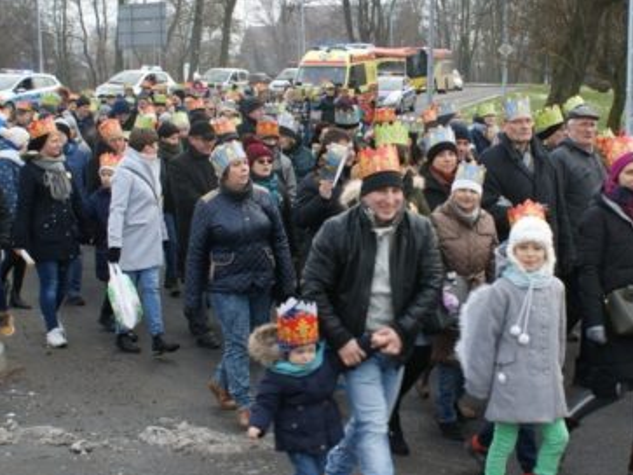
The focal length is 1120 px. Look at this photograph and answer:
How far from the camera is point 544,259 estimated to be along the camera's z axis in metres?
5.41

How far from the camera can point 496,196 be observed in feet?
26.3

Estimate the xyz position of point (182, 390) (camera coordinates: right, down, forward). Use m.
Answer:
(-0.98, 1.12, 8.28)

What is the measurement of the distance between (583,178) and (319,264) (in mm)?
3501

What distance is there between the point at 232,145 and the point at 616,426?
311 centimetres

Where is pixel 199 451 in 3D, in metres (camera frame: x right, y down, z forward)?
(-0.71, 1.30, 6.84)

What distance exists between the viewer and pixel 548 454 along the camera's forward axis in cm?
545

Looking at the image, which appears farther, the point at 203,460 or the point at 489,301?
the point at 203,460

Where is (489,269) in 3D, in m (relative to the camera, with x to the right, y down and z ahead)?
(1.07, 0.20, 6.87)

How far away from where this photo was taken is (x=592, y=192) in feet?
27.3

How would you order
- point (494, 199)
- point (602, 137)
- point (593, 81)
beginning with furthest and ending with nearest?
point (593, 81), point (602, 137), point (494, 199)

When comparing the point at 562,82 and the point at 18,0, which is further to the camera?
the point at 18,0

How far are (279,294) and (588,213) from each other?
230 centimetres

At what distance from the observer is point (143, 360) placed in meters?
9.15

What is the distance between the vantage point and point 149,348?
952cm

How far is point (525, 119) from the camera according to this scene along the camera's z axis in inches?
314

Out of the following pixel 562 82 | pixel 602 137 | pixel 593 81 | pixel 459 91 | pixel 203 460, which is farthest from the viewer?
pixel 459 91

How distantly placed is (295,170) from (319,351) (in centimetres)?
562

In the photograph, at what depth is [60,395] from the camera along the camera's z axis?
8.24 m

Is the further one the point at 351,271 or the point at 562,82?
the point at 562,82

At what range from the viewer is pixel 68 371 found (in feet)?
29.2

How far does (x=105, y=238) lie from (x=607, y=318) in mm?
6112

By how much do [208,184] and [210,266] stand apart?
2.52 metres
